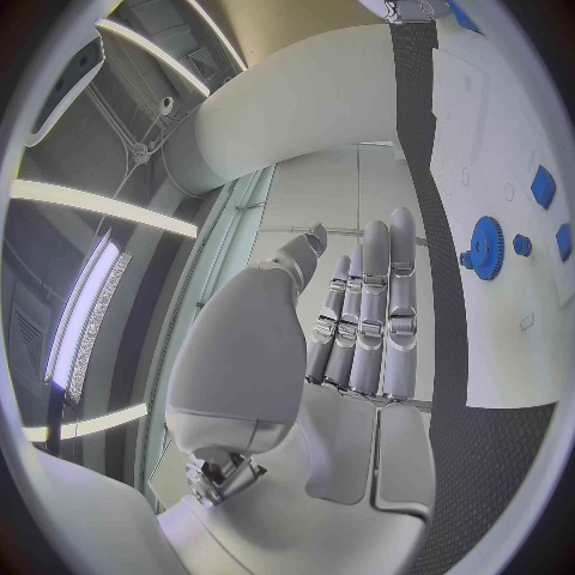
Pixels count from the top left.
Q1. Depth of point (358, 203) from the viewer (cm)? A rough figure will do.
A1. roughly 119 cm

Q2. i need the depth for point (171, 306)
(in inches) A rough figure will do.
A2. roughly 53 in

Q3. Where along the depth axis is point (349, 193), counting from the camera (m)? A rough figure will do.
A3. roughly 1.25 m

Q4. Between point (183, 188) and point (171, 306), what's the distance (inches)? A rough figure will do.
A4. roughly 46 in

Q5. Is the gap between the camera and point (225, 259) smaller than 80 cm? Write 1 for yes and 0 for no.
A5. 0

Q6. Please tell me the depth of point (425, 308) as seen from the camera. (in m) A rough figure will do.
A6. roughly 0.81 m

